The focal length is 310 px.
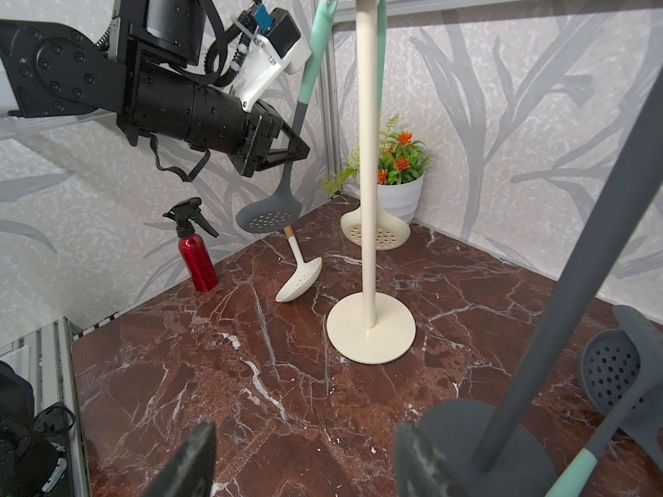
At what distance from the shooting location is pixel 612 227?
0.576 feet

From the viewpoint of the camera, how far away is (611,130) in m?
0.468

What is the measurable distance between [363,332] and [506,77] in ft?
1.442

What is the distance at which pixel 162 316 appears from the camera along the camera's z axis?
0.561m

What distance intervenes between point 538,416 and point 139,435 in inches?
20.02

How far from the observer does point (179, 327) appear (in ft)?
1.758

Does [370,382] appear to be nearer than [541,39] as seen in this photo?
Yes

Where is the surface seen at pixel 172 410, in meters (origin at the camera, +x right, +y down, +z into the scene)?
(-0.228, 0.215, 0.414)

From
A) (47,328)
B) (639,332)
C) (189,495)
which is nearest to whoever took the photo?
(189,495)

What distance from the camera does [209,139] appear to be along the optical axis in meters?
0.314

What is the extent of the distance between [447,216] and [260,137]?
51.3cm

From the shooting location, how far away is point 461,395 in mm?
415

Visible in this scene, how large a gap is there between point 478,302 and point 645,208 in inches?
15.44

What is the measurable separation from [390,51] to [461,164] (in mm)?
257

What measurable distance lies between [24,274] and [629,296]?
1.022 metres

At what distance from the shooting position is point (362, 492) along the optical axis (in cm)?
33.4

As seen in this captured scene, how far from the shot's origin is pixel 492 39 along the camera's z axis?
52.1 centimetres

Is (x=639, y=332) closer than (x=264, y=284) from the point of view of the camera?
Yes

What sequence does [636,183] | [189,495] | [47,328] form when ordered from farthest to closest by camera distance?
[47,328] → [636,183] → [189,495]

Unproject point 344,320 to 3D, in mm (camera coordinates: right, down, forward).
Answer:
(18, 113, 518)

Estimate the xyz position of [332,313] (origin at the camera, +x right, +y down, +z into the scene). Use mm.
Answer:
(-2, 105, 529)

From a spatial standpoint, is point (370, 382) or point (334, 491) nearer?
point (334, 491)

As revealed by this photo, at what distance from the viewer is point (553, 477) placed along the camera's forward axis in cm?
33.8
